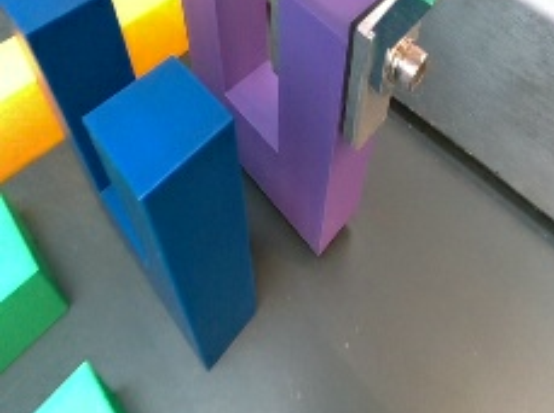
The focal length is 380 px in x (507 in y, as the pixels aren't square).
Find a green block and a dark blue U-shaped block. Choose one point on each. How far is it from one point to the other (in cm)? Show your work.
Green block: pixel (30, 305), depth ≈ 16.3 cm
Dark blue U-shaped block: pixel (165, 148), depth ≈ 10.0 cm
Gap across the image ≈ 9.6 cm
Depth gap = 16.3 − 10.0 = 6.3 cm
Straight-line distance = √(gap across the image² + depth gap²) = √(9.6² + 6.3²) = 11.5 cm
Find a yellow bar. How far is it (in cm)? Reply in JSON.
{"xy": [146, 1], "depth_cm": 24.4}
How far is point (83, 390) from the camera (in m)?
0.136
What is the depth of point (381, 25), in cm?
12.1
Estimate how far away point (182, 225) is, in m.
0.109
